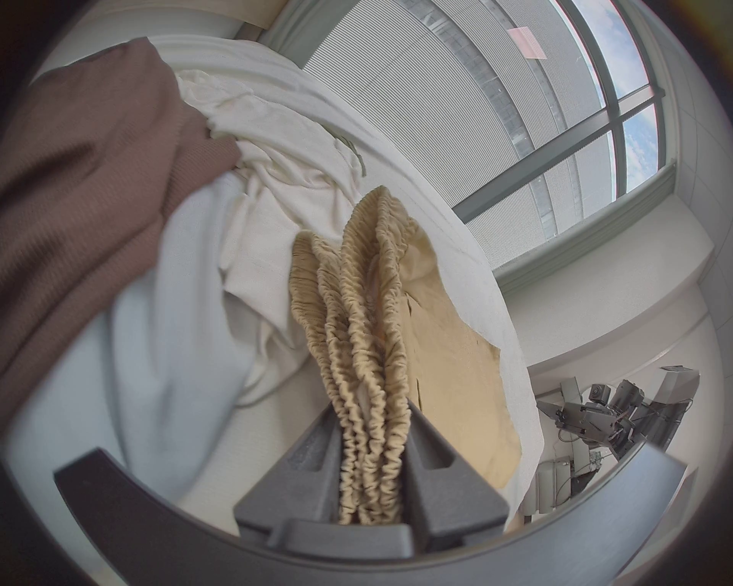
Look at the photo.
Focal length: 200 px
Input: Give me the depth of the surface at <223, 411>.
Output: about 7.1 cm
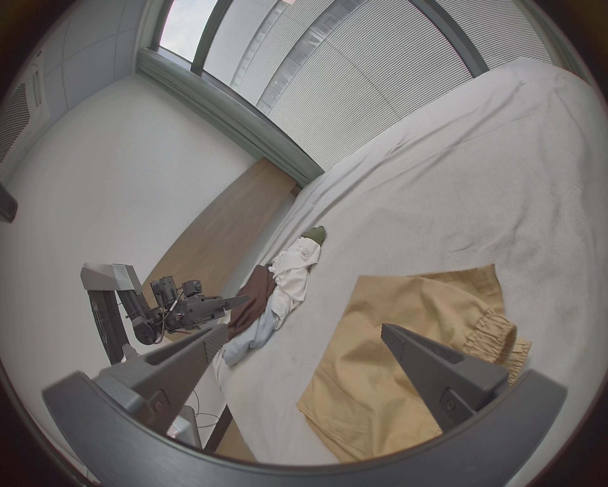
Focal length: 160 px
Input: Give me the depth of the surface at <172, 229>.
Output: about 84.9 cm
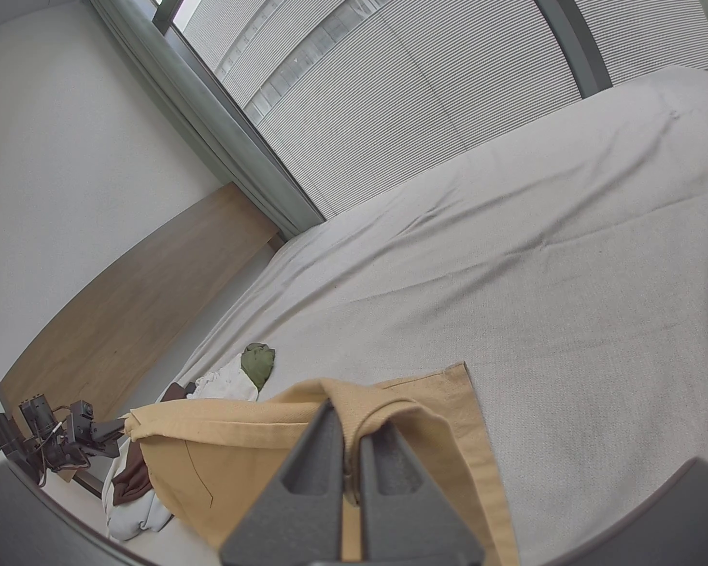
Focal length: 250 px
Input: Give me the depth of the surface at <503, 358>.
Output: about 21.2 cm
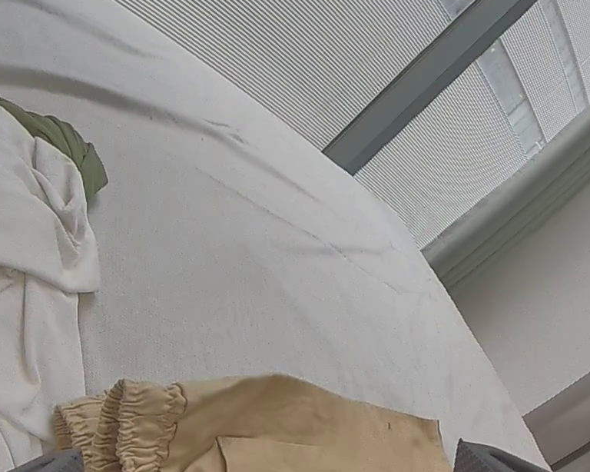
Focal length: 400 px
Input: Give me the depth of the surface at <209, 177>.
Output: about 52.5 cm
